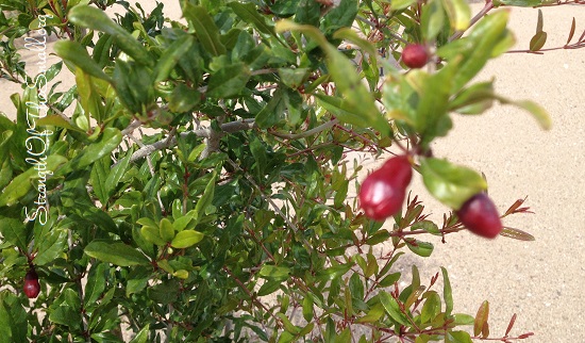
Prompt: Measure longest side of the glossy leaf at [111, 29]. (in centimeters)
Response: 4.6 centimetres.

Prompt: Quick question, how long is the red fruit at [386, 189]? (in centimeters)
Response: 2.8 centimetres.

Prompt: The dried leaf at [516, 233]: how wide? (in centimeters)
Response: 0.7 centimetres.

